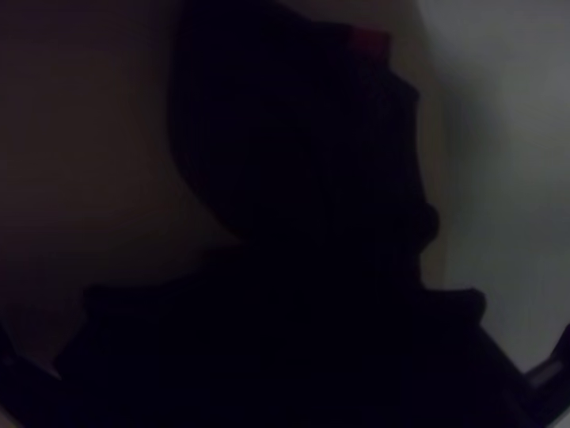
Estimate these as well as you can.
Prompt: Report the depth value at the surface at (425,44).
Response: ~33.9 cm.

Prompt: The surface at (80,74) or the surface at (438,186): which one is farther away from the camera?
Response: The surface at (438,186).

Prompt: Judging from the image, how far is the surface at (425,44) from the surface at (438,186)?
Response: ~24.1 cm.

Prompt: Are the camera and the surface at (468,277) separated by more than 20 cm?
Response: Yes.

Prompt: What distance separates the surface at (425,93) from the camera?
Response: ~29.6 cm.

Prompt: For this photo, is the surface at (471,217) or the surface at (140,221) closer to the camera?
Response: The surface at (140,221).

Prompt: What's the distance between the surface at (80,74) and the surface at (468,277)?
Response: ~59.0 cm.

Prompt: How far does the surface at (471,217) sit from the surface at (140,221)?
Response: ~54.4 cm.

